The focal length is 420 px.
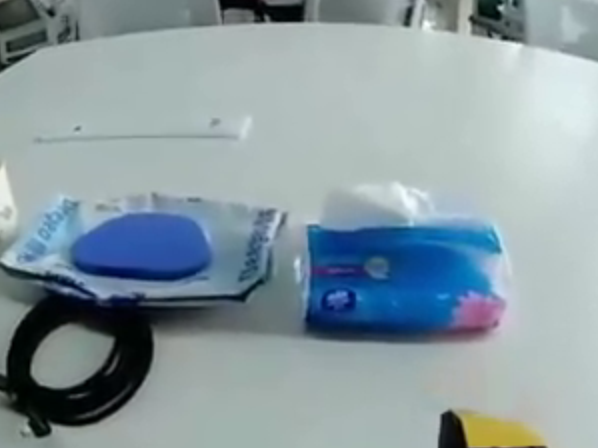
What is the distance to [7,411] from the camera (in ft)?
0.697

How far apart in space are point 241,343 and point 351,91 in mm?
468

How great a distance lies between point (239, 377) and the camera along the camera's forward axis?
256mm

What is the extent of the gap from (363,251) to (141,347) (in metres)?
0.161

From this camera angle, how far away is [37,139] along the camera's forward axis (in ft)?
1.716

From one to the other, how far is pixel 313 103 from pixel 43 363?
482 millimetres

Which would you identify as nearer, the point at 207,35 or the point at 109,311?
the point at 109,311

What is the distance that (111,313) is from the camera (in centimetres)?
27.8

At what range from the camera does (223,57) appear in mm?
782

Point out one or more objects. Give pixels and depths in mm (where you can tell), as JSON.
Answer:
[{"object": "coiled cable", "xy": [71, 361]}, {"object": "flat packet", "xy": [145, 247], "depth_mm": 319}, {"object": "long strip", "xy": [141, 129], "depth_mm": 531}, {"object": "tissue pack", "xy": [405, 275], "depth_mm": 275}]

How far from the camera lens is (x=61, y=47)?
1.010m

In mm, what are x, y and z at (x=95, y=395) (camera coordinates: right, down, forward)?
(-122, 109, 226)

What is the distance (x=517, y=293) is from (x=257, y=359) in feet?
0.717

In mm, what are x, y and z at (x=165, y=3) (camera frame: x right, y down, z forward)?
(-394, -718, 1180)

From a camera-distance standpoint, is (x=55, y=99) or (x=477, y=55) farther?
(x=477, y=55)

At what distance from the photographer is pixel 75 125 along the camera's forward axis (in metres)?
0.552

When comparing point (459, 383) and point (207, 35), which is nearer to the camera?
point (459, 383)

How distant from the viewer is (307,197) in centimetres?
40.8
